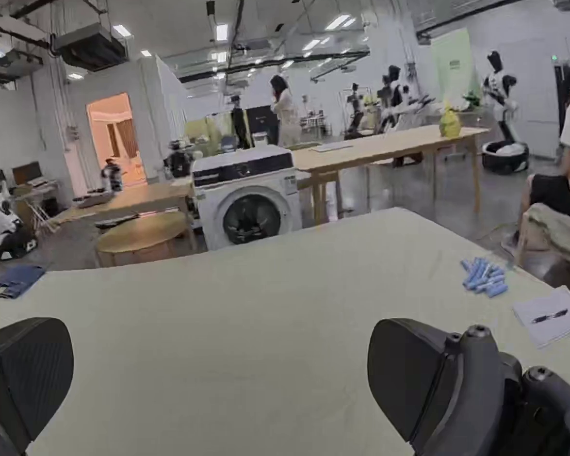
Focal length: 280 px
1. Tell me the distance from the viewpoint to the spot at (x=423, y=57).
538 centimetres
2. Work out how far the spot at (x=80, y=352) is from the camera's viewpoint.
55 centimetres
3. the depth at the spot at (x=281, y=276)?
89 centimetres
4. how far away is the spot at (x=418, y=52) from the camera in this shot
533 centimetres
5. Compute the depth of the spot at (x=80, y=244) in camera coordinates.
285 centimetres
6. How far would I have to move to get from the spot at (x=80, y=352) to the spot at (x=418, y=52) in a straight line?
756 centimetres
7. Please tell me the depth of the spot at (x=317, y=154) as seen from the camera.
187 centimetres
